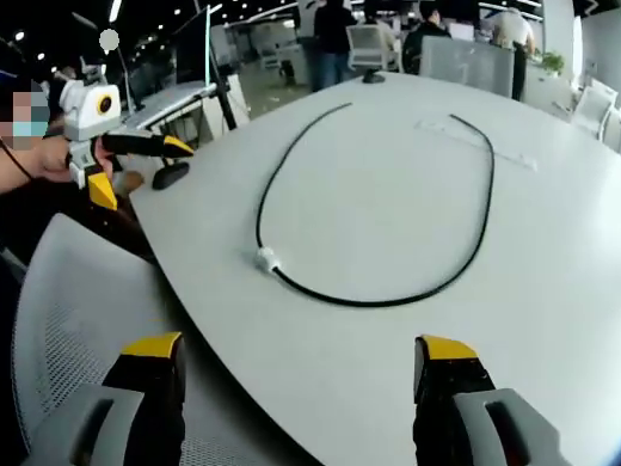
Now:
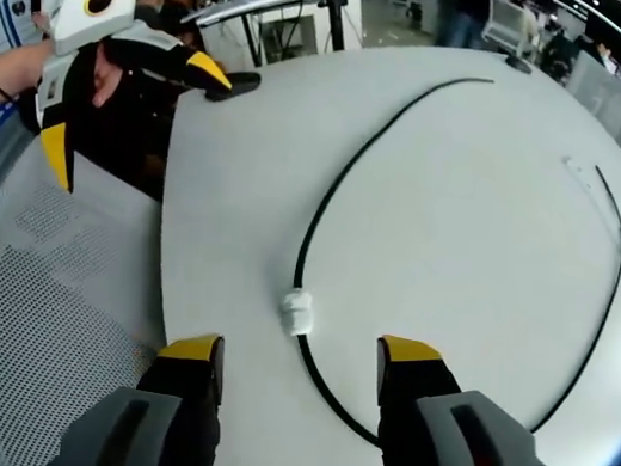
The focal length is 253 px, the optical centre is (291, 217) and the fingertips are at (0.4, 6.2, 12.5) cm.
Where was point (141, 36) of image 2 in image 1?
[127, 132]
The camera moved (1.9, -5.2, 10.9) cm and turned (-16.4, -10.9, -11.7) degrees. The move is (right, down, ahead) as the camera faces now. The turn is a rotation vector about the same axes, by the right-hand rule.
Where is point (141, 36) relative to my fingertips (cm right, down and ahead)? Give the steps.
Same point in image 1: (127, 132)
Lens distortion: too large to triangulate
Depth by eye ≈ 15.4 cm
Right of the camera ≈ -13.6 cm
Down from the camera ≈ -16.4 cm
Offset = (right, down, depth) - fingertips = (-13.6, -16.4, 15.4) - (0.4, 6.2, 12.5) = (-14.0, -22.6, 2.9) cm
Between the fingers? no
